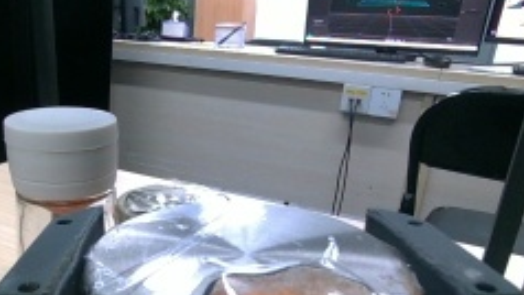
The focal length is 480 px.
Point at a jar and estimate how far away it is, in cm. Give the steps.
Position in the image: (62, 139)
Opposite edges: (15, 181), (115, 167)
Apparent span = √((115 − 15)² + (181 − 167)²) = 101 px
Actual span ≈ 4.9 cm
Depth = focal length × actual span ÷ apparent span = 480 × 4.9 ÷ 101 = 23.3 cm
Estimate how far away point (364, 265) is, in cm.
8.3
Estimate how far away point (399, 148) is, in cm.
146.9
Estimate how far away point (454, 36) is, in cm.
160.6
